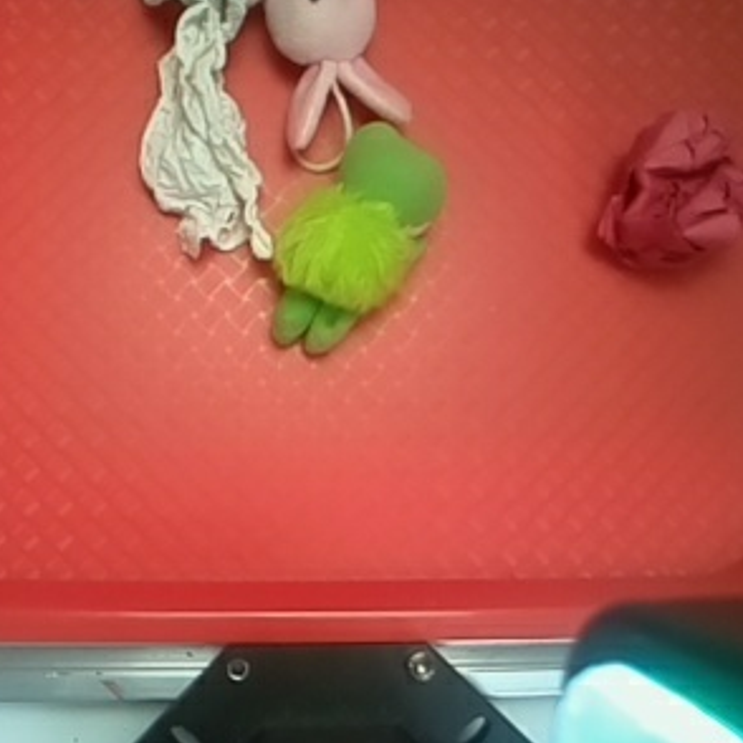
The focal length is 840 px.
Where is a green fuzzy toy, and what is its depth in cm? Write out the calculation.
Position in the image: (352, 243)
Edge pixels: (277, 343), (421, 151)
Apparent span = √((421 - 277)² + (343 - 151)²) = 240 px
Real span ≈ 7.8 cm
Distance from the camera = focal length · real span / apparent span = 840 · 7.8 / 240 = 27.3 cm
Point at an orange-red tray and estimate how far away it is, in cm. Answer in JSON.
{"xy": [562, 435], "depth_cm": 29.4}
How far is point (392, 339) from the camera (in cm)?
29.3
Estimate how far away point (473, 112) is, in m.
0.299
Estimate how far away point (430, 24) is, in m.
0.300
